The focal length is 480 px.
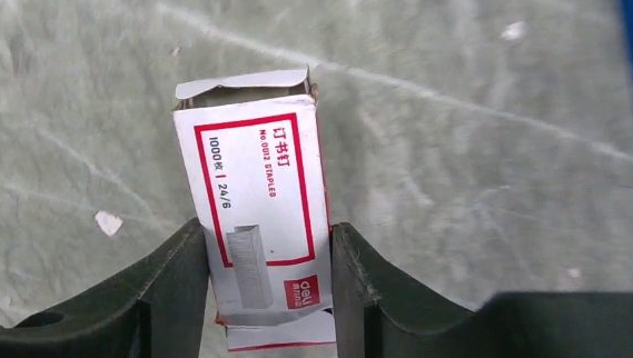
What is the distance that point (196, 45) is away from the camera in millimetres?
161

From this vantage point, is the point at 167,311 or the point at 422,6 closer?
the point at 167,311

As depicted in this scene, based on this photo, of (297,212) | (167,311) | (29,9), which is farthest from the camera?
(29,9)

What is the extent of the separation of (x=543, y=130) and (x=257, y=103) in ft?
0.371

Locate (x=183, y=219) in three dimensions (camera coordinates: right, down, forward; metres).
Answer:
(-0.050, 0.015, 0.179)

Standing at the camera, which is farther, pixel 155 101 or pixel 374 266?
pixel 155 101

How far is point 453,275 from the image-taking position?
193 millimetres

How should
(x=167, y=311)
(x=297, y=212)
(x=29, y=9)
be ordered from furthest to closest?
(x=29, y=9), (x=297, y=212), (x=167, y=311)

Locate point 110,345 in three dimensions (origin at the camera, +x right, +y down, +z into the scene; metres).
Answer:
(-0.026, 0.021, 0.060)

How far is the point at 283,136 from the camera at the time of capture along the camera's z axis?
0.401 ft

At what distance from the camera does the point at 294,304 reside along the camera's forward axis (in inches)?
5.59

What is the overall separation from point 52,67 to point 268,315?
111mm

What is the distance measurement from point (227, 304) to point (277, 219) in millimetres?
32

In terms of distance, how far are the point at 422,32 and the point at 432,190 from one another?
0.057 meters

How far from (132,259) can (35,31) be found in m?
0.088

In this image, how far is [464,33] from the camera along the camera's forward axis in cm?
16.6

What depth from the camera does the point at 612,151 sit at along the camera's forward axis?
0.182 metres

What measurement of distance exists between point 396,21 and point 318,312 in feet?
0.323

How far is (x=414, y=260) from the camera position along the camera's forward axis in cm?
19.0

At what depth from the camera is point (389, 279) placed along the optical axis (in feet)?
0.313

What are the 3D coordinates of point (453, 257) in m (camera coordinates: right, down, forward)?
(0.053, 0.030, 0.190)

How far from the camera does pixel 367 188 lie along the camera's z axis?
0.591ft
